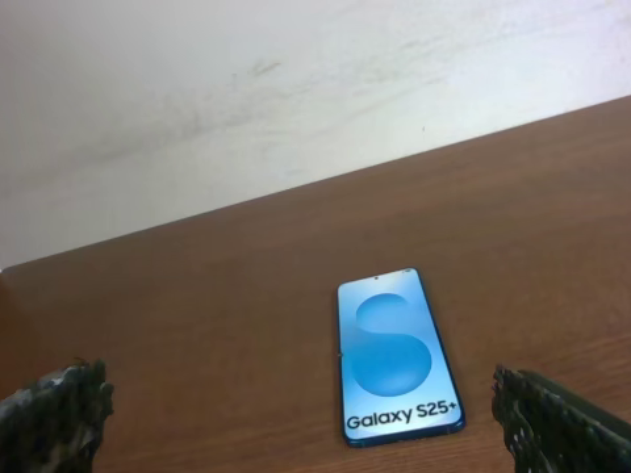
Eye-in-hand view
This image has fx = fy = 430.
How do I reposition the tool tip sideways and up or down so it's aimed at the slim blue-screened phone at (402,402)? (in millimeters) Answer in a sentence.
To face the slim blue-screened phone head-on, the hand should translate 59 millimeters right and 143 millimeters down.
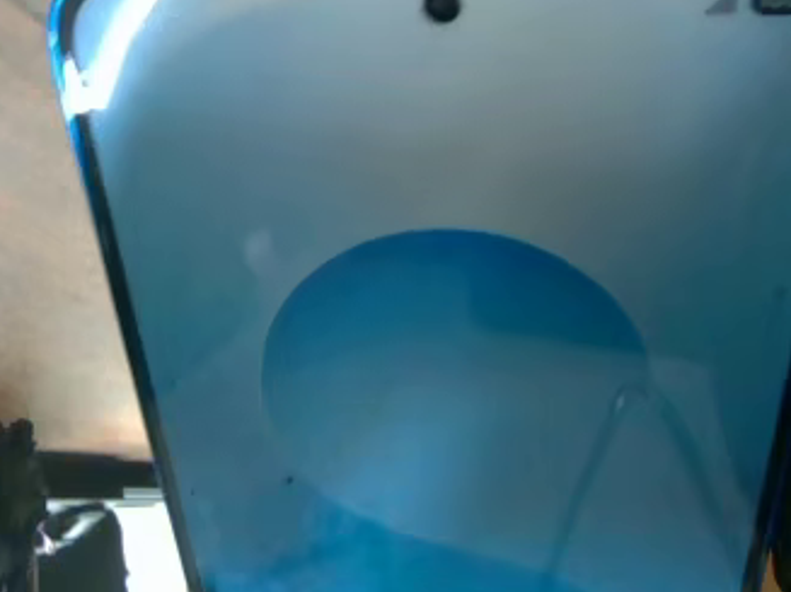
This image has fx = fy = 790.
How do I reposition the tool tip sideways and up or down so it's aimed at the phone? (in millimeters) Answer in a sentence.
To face the phone head-on, the hand should translate 6 millimeters right and 41 millimeters up.
